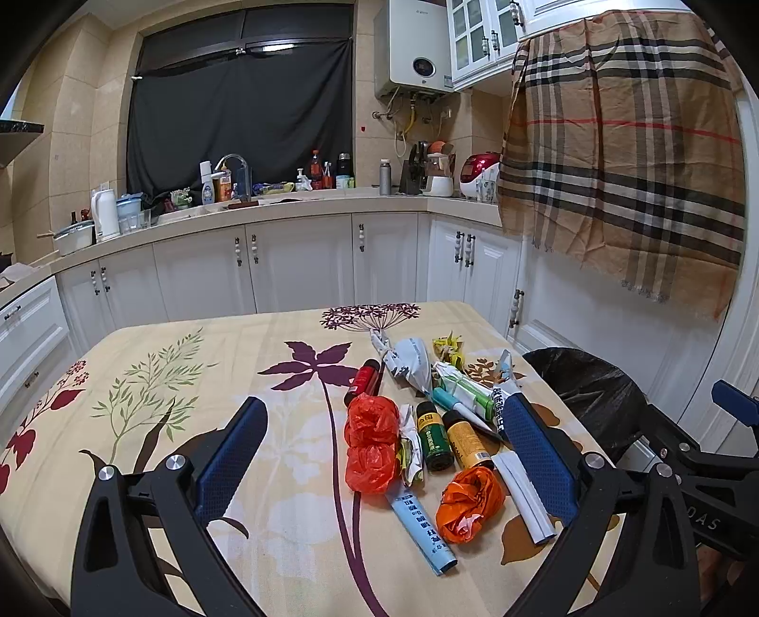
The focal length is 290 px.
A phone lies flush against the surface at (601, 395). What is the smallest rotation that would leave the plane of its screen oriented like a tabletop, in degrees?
approximately 49 deg
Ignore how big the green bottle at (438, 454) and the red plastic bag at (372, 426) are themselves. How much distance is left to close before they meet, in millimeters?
approximately 21 mm
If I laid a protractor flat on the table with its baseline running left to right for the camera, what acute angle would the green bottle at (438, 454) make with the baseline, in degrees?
approximately 85 deg
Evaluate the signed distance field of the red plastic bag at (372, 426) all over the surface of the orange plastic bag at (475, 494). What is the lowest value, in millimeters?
approximately 39 mm
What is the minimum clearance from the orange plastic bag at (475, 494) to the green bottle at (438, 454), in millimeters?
approximately 26 mm
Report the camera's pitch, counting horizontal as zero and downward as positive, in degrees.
approximately 24 deg
